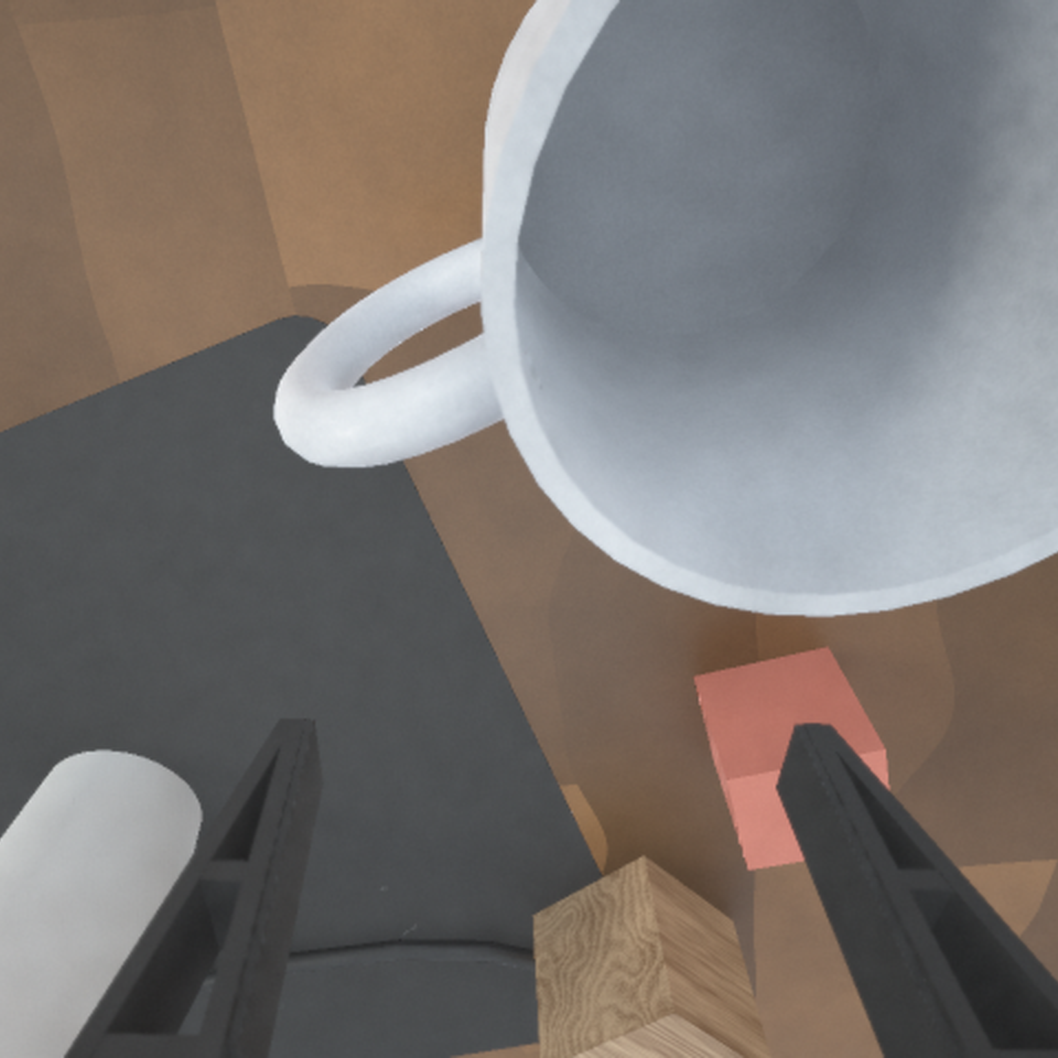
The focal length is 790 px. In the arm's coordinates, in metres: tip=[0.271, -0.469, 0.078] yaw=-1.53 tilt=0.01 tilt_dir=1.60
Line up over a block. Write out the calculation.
Block: at (761, 732)
Spot straight below the gripper: (521, 433)
Offset right in the picture ≈ 0.061 m
Offset up in the picture ≈ -0.071 m
Picture right, in the arm's axes = (cos(yaw), sin(yaw)) = (cos(-1.53), sin(-1.53)) = (0.041, -0.999)
Picture up, in the arm's axes = (-sin(yaw), cos(yaw)) = (0.999, 0.041)
Move = offset right · picture right + offset up · picture up = 0.061 · (0.041, -0.999) + (-0.071) · (0.999, 0.041) = (-0.068, -0.064) m
Target = tip + move = (0.271, -0.469) + (-0.068, -0.064) = (0.203, -0.533) m
Distance to move = √((-0.068)² + (-0.064)²) = 0.093 m
Already lined up (within 0.02 m)? 0.093 ≥ 0.02, so no
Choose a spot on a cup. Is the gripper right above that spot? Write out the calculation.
Cup: at (42, 918)
Spot straight below the gripper: (521, 433)
Offset right in the picture ≈ -0.114 m
Offset up in the picture ≈ -0.103 m
Picture right, in the arm's axes = (cos(yaw), sin(yaw)) = (cos(-1.53), sin(-1.53)) = (0.041, -0.999)
Picture up, in the arm's axes = (-sin(yaw), cos(yaw)) = (0.999, 0.041)
Move = offset right · picture right + offset up · picture up = -0.114 · (0.041, -0.999) + (-0.103) · (0.999, 0.041) = (-0.108, 0.110) m
Target = tip + move = (0.271, -0.469) + (-0.108, 0.110) = (0.163, -0.359) m
Distance to move = √((-0.108)² + 0.110²) = 0.154 m
Lined up (within 0.02 m)? 0.154 ≥ 0.02, so no
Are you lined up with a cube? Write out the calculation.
Cube: at (642, 973)
Spot straight below the gripper: (521, 433)
Offset right in the picture ≈ 0.040 m
Offset up in the picture ≈ -0.158 m
Picture right, in the arm's axes = (cos(yaw), sin(yaw)) = (cos(-1.53), sin(-1.53)) = (0.041, -0.999)
Picture up, in the arm's axes = (-sin(yaw), cos(yaw)) = (0.999, 0.041)
Move = offset right · picture right + offset up · picture up = 0.040 · (0.041, -0.999) + (-0.158) · (0.999, 0.041) = (-0.156, -0.046) m
Target = tip + move = (0.271, -0.469) + (-0.156, -0.046) = (0.115, -0.515) m
Distance to move = √((-0.156)² + (-0.046)²) = 0.163 m
Lined up (within 0.02 m)? 0.163 ≥ 0.02, so no
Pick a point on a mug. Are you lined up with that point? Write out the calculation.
Mug: at (796, 292)
Spot straight below the gripper: (521, 433)
Offset right in the picture ≈ 0.052 m
Offset up in the picture ≈ 0.034 m
Picture right, in the arm's axes = (cos(yaw), sin(yaw)) = (cos(-1.53), sin(-1.53)) = (0.041, -0.999)
Picture up, in the arm's axes = (-sin(yaw), cos(yaw)) = (0.999, 0.041)
Move = offset right · picture right + offset up · picture up = 0.052 · (0.041, -0.999) + 0.034 · (0.999, 0.041) = (0.036, -0.051) m
Target = tip + move = (0.271, -0.469) + (0.036, -0.051) = (0.307, -0.520) m
Distance to move = √(0.036² + (-0.051)²) = 0.062 m
Lined up (within 0.02 m)? 0.062 ≥ 0.02, so no
